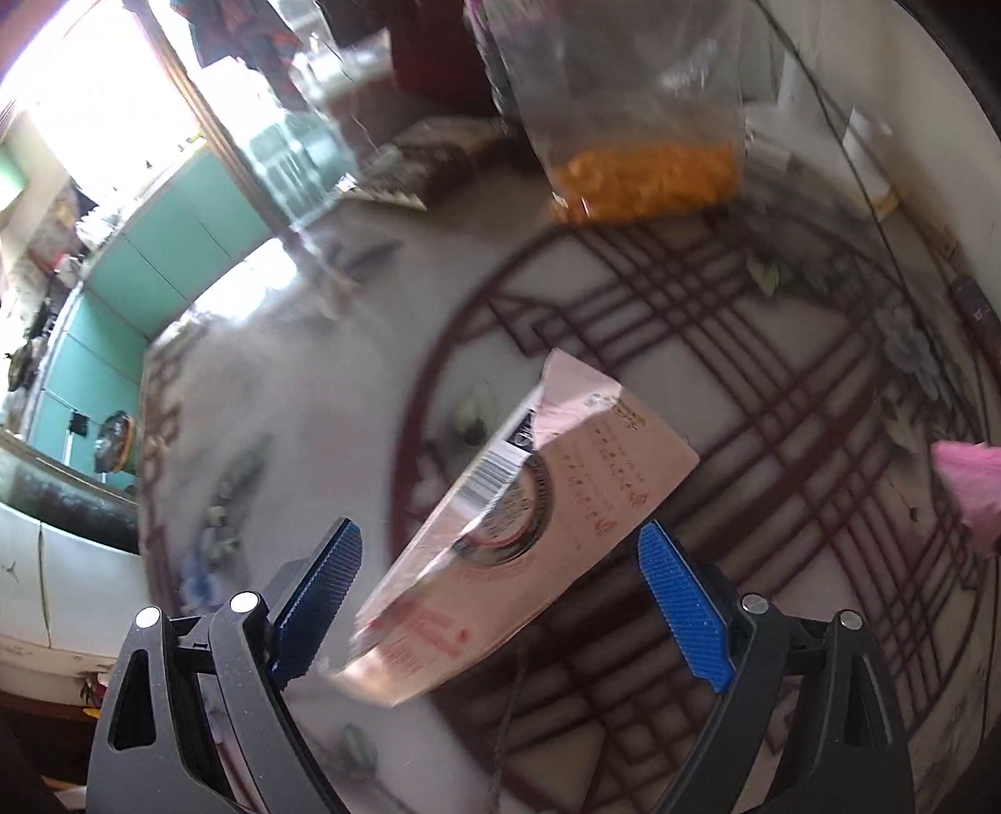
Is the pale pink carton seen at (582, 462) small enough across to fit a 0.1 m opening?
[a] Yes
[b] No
[a] Yes
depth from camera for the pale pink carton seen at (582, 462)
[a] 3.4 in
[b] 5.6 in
[b] 5.6 in
